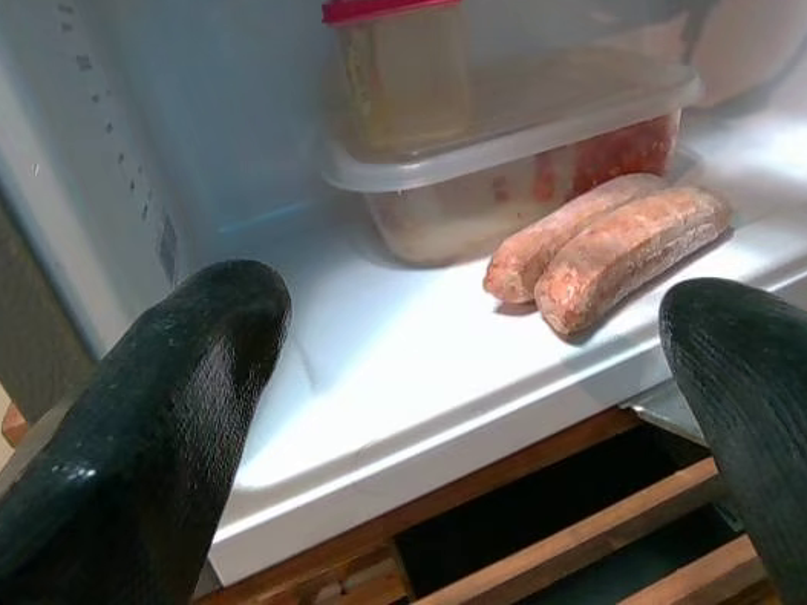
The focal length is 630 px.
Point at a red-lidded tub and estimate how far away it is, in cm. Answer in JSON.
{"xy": [397, 52], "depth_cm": 27.0}
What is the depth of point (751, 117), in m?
0.370
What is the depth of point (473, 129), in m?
0.286
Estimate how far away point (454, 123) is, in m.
0.290
